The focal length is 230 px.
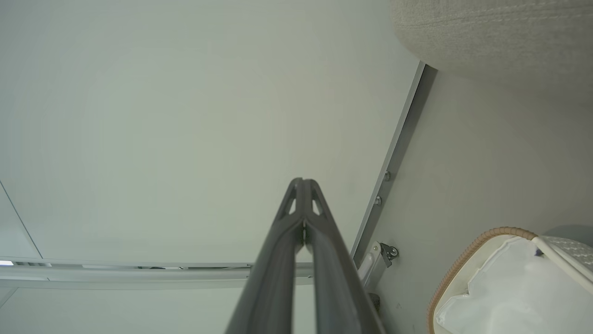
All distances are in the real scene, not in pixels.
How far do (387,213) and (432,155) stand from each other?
0.29 m

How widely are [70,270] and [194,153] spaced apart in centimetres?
61.3

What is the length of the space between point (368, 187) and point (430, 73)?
407mm

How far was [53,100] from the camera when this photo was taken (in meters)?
0.54

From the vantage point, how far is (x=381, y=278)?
2.808 feet

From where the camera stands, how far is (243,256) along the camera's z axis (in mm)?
887

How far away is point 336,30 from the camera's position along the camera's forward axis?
1.830 ft

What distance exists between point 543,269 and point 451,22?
0.40 m

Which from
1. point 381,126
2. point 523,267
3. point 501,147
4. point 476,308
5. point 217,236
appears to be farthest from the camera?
point 217,236

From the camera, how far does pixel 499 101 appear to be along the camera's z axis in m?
0.47

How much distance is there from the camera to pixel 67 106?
552mm

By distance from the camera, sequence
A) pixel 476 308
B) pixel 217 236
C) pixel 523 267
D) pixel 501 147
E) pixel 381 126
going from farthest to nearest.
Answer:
pixel 217 236, pixel 381 126, pixel 501 147, pixel 476 308, pixel 523 267

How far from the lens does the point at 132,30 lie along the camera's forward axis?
503mm

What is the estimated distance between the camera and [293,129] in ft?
2.19

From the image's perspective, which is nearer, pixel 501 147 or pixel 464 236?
pixel 501 147

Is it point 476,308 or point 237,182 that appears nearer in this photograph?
point 476,308

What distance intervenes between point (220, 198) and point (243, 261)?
1.044ft

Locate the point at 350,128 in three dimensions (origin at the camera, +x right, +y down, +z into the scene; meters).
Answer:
(0.165, -0.114, 0.686)

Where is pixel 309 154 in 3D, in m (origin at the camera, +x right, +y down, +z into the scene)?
(0.044, -0.036, 0.714)

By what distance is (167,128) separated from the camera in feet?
2.02

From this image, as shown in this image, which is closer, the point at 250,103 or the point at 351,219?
the point at 250,103

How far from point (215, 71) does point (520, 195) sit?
0.71 metres

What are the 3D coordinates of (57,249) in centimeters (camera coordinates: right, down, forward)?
(-84.1, 29.3, 75.9)
